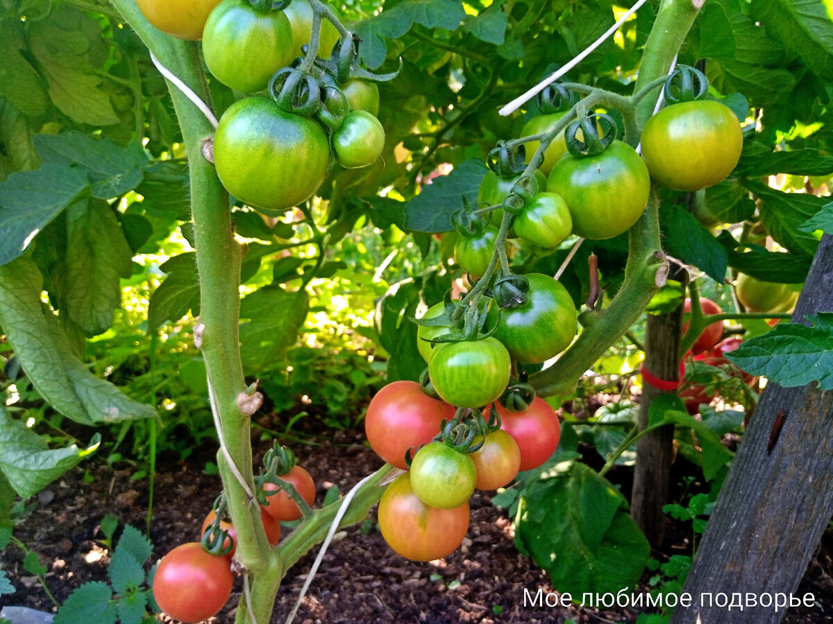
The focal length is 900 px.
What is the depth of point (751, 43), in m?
0.674
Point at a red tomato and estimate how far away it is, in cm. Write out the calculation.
Position in the image: (403, 420)
Endpoints: (371, 446), (430, 398)
Span in pixels = √((430 - 371)² + (446 - 398)²) = 76 px
Actual span ≈ 4.2 cm
Depth = focal length · actual span / span in pixels = 900 · 4.2 / 76 = 49.7 cm
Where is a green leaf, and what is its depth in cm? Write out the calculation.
Position in the image: (95, 265)
Endpoints: (93, 334), (95, 201)
Span in pixels = √((95 - 93)² + (334 - 201)²) = 133 px
Actual span ≈ 10.2 cm
Depth = focal length · actual span / span in pixels = 900 · 10.2 / 133 = 69.0 cm
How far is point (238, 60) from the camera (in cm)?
38.8
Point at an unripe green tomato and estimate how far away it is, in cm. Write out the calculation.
Position in the image: (691, 144)
Endpoints: (645, 159), (740, 129)
Span in pixels = √((740 - 645)² + (159 - 129)²) = 100 px
Actual span ≈ 5.0 cm
Depth = focal length · actual span / span in pixels = 900 · 5.0 / 100 = 45.0 cm
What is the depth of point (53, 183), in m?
0.568
